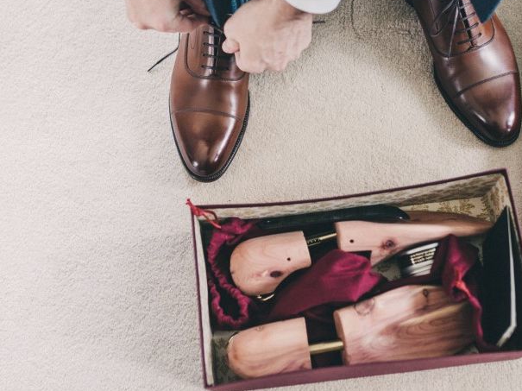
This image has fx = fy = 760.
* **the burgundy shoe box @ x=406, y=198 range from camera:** 95.1cm.
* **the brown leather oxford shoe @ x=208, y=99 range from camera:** 99.8cm.
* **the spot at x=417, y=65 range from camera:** 107.1cm.
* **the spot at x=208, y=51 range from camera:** 99.1cm.
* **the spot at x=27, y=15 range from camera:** 110.0cm.
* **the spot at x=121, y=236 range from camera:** 101.5cm.
